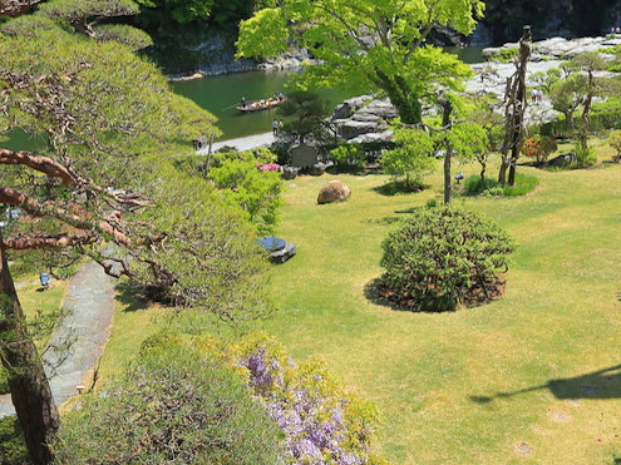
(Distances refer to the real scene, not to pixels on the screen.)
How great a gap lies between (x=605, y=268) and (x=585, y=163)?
27.0ft

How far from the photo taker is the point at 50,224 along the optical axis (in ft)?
29.2

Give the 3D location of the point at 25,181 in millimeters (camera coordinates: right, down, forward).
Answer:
(-3050, -599, 7921)

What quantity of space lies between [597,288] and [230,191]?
7.50 meters

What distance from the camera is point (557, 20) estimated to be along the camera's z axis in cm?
6035

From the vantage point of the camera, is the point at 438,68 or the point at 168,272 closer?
the point at 168,272

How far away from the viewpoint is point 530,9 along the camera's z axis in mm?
59284

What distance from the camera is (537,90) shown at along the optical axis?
26.3 m

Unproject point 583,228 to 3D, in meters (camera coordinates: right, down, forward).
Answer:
(5.46, -0.14, 14.43)

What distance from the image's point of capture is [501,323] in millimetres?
11038

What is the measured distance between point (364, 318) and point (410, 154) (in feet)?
20.7

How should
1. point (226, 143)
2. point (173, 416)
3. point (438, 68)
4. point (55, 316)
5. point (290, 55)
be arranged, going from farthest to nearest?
point (290, 55)
point (226, 143)
point (438, 68)
point (55, 316)
point (173, 416)

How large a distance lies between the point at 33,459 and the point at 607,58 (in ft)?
102

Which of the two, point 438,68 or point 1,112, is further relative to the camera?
point 438,68

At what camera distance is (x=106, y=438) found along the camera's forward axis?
18.1 feet

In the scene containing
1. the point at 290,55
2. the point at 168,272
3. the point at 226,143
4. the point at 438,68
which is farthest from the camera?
the point at 290,55

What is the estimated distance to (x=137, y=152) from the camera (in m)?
6.92

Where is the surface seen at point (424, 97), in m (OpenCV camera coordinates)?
(3.54, -4.23, 21.84)

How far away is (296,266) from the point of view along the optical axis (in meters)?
14.2

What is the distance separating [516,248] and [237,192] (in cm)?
577

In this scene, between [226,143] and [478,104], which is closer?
[478,104]

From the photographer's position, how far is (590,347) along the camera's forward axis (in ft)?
33.3

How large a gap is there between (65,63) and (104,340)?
283 inches
